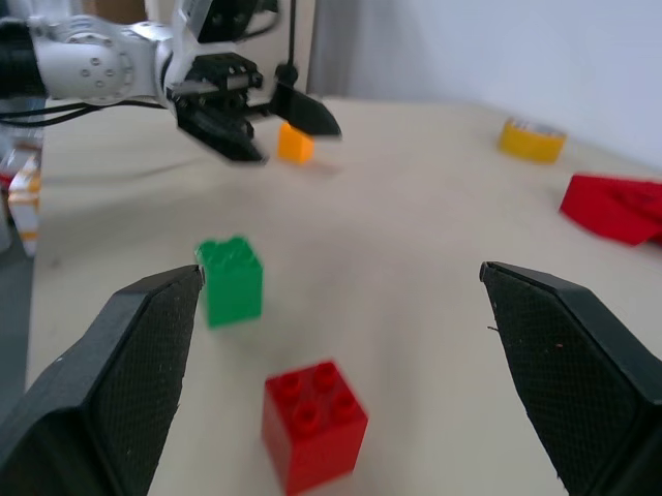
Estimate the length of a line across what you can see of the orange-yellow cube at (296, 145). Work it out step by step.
Real span: about 4.4 cm
Edges: (277, 139), (313, 151)
Span in pixels = sqrt((313 - 277)^2 + (151 - 139)^2) = 38 px
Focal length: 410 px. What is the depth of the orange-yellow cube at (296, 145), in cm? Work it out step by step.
Depth = focal length * real span / span in pixels = 410 * 4.4 / 38 = 47.5 cm
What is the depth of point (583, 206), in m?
0.42
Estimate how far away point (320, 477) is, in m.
0.16
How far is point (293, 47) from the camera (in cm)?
99.2
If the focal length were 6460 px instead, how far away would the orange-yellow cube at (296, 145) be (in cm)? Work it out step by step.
Depth = focal length * real span / span in pixels = 6460 * 4.4 / 38 = 748.0 cm
